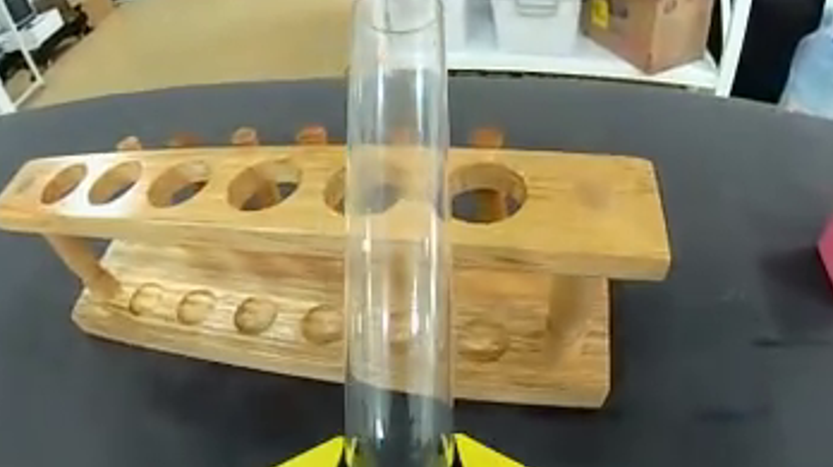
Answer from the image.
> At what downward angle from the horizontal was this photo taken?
about 48 degrees
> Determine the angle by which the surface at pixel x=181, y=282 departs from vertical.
about 89 degrees
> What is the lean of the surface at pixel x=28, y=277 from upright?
about 90 degrees
